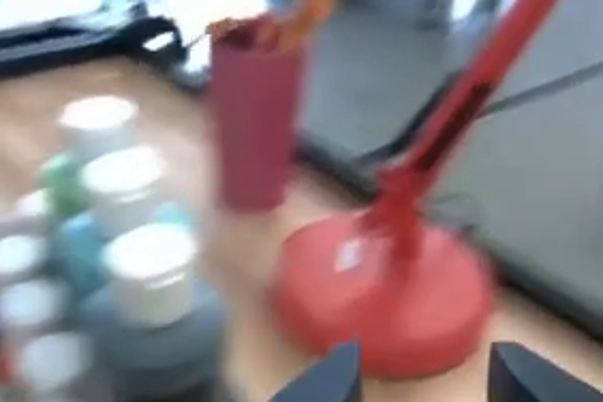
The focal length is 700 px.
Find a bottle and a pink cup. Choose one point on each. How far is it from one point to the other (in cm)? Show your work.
Bottle: pixel (152, 319), depth ≈ 22.8 cm
Pink cup: pixel (257, 75), depth ≈ 47.3 cm
Difference across the image ≈ 14.4 cm
Depth difference = 47.3 - 22.8 = 24.5 cm
Total distance = √(difference across the image² + depth difference²) = √(14.4² + 24.5²) = 28.4 cm
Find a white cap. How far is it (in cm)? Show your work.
Location: (148, 255)
Edge pixels: (149, 225), (149, 326)
Size in pixels = 326 - 225 = 101 px
Physical size ≈ 3.3 cm
Distance = focal length × physical size / size in pixels = 700 × 3.3 / 101 = 22.9 cm
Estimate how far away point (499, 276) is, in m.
0.499
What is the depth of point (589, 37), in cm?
353.2
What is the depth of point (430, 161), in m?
0.427
